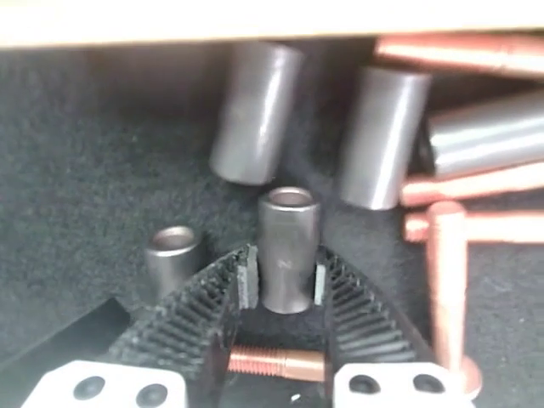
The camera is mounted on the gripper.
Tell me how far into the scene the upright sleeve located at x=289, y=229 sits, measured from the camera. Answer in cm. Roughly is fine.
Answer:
approx. 11 cm
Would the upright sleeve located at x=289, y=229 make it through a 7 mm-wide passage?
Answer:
no
